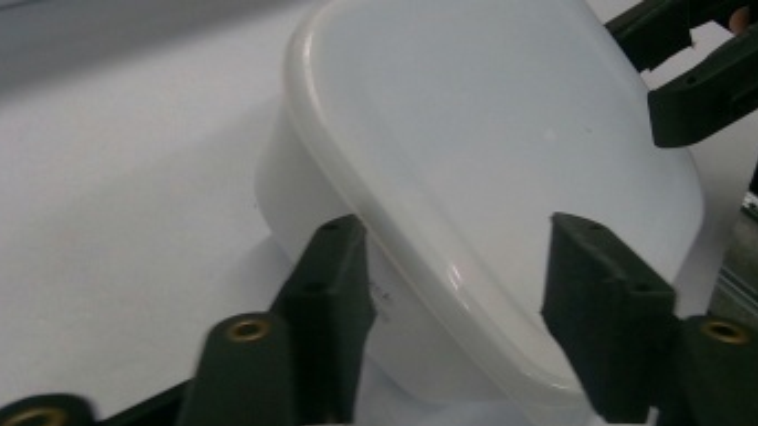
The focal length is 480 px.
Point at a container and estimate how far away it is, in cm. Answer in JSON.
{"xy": [462, 126], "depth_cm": 14.5}
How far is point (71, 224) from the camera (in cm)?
15.3
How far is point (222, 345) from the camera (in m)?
0.071
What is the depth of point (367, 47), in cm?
13.2
